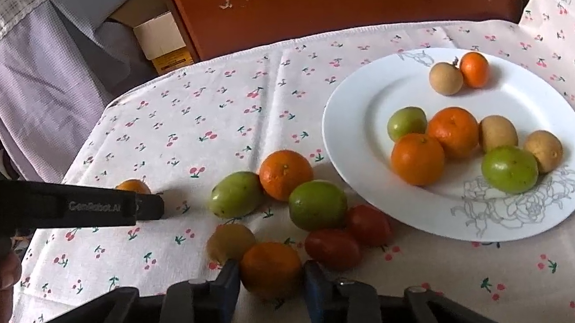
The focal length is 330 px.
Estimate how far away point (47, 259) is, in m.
0.237
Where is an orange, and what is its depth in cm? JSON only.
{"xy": [416, 156], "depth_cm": 16.6}
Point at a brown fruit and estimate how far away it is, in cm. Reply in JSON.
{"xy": [548, 152], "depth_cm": 14.0}
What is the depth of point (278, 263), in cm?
13.6
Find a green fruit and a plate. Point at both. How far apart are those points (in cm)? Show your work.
Green fruit: at (316, 203), depth ≈ 17.1 cm
Plate: at (460, 207), depth ≈ 15.6 cm
Difference in the image plane ≈ 7.9 cm
Depth difference = 17.1 − 15.6 = 1.5 cm
Straight-line distance = √(difference in the image plane² + depth difference²) = √(7.9² + 1.5²) = 8.0 cm
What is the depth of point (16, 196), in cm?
10.0
